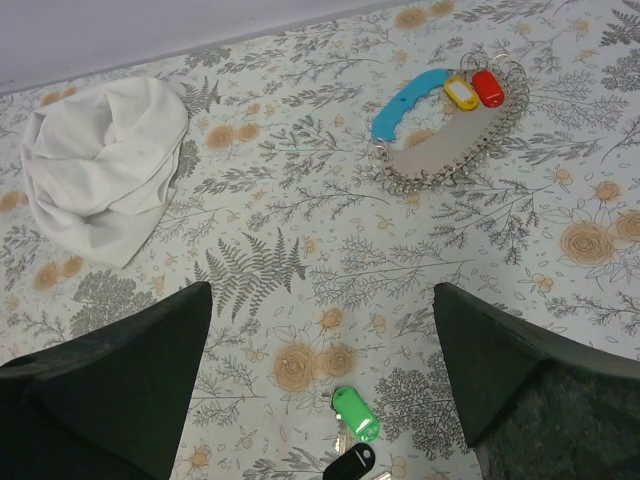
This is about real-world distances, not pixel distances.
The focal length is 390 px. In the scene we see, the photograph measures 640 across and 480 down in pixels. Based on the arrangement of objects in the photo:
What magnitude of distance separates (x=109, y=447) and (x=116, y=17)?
2.267 ft

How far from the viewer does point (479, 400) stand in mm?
106

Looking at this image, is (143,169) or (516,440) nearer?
(516,440)

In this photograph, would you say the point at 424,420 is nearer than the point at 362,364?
Yes

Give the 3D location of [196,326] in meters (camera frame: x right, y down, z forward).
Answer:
(-0.043, 0.028, 0.132)

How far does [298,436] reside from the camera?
336mm

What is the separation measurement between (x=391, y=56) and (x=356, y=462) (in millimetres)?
446

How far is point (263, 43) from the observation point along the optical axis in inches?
22.16

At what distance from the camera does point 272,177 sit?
45.8 cm

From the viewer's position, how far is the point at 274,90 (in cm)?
51.7

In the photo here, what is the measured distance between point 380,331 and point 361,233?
0.10 meters

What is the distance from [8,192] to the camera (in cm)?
59.4

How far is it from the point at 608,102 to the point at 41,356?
478mm

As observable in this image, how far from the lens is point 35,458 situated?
2.52 inches

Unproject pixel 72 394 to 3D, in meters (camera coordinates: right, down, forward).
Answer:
(-0.044, 0.027, 0.068)

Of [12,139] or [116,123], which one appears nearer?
[116,123]

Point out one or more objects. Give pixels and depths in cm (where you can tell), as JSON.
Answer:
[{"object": "keyring", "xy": [440, 154]}, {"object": "yellow key", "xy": [460, 92], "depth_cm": 42.5}, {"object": "floral table", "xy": [301, 221], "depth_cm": 42.2}, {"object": "red key", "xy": [489, 87], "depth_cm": 41.2}, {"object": "green key", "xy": [355, 412], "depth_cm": 32.7}, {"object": "black tag", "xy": [350, 463], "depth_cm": 31.4}]

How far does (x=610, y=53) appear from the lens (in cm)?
39.9
